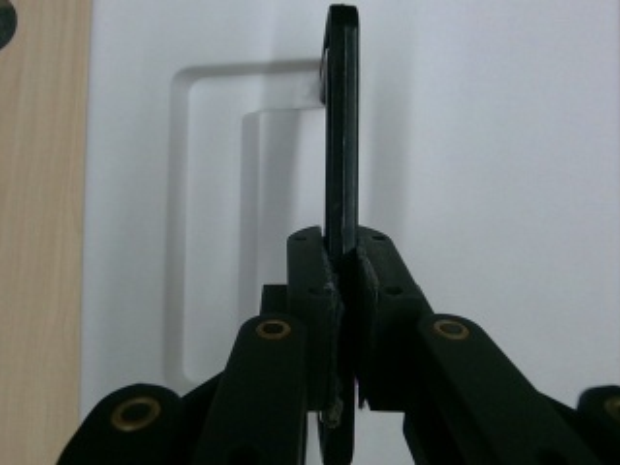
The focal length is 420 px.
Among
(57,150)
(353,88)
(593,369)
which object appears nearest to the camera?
(353,88)

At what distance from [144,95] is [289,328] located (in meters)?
0.295

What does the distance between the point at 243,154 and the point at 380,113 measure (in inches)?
4.12

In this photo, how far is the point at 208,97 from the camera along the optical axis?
12.34 inches

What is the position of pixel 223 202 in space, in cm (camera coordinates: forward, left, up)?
(31.0, 6.4, 2.2)

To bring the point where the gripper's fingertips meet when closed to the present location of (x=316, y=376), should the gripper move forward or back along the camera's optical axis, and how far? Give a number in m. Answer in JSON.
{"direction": "back", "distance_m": 0.031}

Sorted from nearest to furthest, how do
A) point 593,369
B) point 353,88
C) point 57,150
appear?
point 353,88 < point 593,369 < point 57,150

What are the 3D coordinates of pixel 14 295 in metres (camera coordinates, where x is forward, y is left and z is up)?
(0.316, 0.228, -0.049)

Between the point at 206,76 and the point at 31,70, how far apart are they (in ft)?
0.463

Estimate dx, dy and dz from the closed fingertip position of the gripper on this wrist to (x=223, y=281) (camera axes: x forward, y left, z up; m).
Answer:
(0.195, 0.070, -0.029)

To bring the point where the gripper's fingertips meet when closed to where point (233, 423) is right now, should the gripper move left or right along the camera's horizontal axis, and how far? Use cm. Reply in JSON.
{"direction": "left", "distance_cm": 1.6}

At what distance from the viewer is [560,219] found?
297mm

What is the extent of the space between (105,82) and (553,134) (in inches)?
13.09

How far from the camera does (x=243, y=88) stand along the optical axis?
1.024 feet

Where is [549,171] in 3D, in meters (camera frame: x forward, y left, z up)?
(0.299, -0.168, 0.043)

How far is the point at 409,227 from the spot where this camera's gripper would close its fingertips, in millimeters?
200

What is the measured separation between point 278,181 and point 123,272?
5.32 inches

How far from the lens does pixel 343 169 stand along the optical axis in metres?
0.111

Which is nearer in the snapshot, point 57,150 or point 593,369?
point 593,369

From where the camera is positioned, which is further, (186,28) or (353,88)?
(186,28)

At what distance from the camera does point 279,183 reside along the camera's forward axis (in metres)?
0.308

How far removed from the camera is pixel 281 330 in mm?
77

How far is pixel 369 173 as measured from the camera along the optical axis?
0.306 metres

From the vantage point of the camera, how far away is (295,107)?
0.309m

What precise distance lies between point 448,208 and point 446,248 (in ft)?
0.095

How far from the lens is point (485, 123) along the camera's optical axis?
0.302 meters
